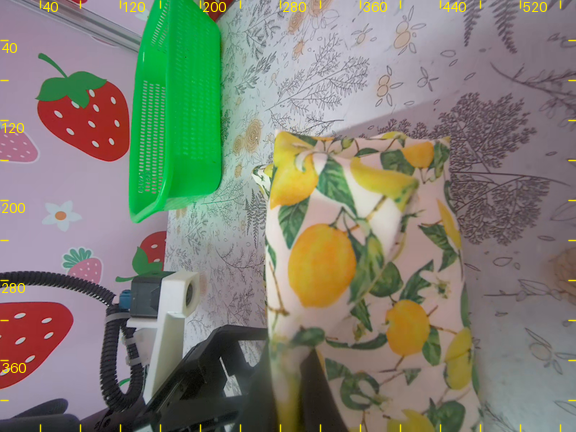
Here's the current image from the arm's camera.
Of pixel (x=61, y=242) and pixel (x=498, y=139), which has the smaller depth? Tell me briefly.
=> Pixel (x=498, y=139) is closer.
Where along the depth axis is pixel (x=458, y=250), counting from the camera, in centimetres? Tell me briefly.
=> About 14.6 centimetres from the camera.
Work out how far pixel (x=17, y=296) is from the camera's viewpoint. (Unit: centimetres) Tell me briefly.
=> It's roughly 51.3 centimetres from the lens.
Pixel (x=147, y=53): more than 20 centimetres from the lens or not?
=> Yes
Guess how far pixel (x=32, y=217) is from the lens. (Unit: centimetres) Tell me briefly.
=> Roughly 52.0 centimetres from the viewpoint.
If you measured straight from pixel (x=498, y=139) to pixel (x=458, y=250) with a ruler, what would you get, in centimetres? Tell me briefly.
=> About 6.7 centimetres, straight-line.
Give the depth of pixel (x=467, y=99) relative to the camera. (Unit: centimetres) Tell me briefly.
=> About 15.8 centimetres.
